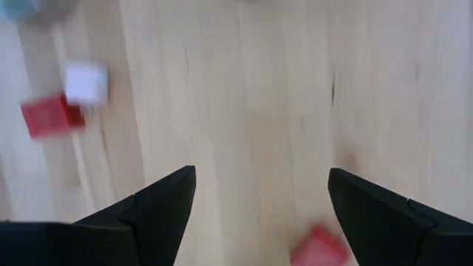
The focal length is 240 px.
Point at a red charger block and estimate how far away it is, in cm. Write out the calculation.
Pixel: (52, 117)
Edges: (48, 97), (57, 132)
Apparent size = √((57 − 48)² + (132 − 97)²) = 36 px
Actual size ≈ 4.2 cm
Distance from the camera = focal length × actual size / apparent size = 240 × 4.2 / 36 = 28.0 cm
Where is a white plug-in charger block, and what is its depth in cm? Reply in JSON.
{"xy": [86, 73], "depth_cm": 27.2}
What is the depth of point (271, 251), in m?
0.300
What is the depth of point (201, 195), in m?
0.302
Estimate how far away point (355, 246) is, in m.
0.085
